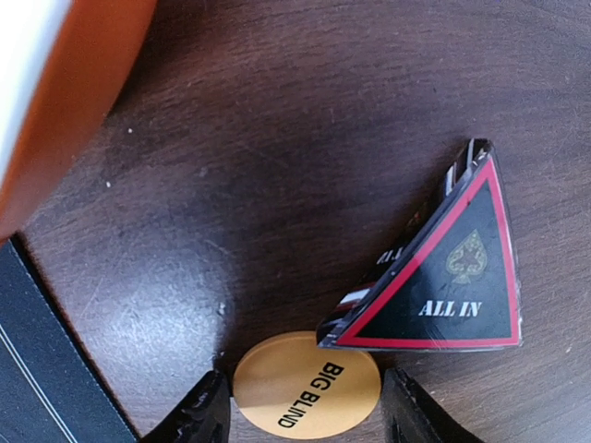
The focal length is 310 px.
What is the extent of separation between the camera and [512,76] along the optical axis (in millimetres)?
69

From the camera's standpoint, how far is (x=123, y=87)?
0.070m

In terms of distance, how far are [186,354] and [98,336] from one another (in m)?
0.035

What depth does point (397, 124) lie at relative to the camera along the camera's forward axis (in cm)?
7.3

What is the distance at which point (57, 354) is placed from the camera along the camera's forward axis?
0.090 metres

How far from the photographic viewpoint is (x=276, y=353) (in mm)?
85

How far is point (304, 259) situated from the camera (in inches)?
3.22

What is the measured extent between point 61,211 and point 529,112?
145mm

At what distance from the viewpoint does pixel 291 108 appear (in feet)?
0.238

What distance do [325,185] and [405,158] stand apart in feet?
0.071

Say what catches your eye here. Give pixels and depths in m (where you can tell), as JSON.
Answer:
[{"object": "white-orange bowl", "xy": [55, 102]}, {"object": "round black poker mat", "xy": [37, 389]}, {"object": "orange BIG BLIND disc", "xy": [307, 389], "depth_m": 0.087}]

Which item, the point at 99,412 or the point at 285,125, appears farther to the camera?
the point at 99,412

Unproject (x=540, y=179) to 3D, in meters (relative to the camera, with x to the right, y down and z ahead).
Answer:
(0.074, -0.012, 0.076)

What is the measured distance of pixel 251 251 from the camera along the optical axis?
3.20 inches

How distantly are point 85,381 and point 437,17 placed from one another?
0.563 ft

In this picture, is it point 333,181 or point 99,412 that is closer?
point 333,181

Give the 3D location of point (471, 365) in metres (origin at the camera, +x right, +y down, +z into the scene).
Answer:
(0.061, 0.052, 0.092)
